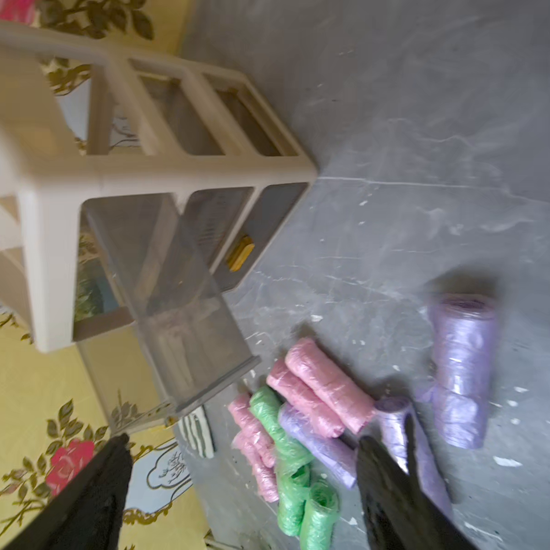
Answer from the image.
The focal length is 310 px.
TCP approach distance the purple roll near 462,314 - 12.2 cm
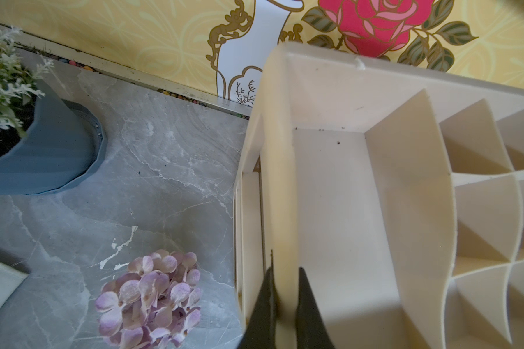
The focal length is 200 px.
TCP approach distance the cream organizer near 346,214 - 7.7 cm
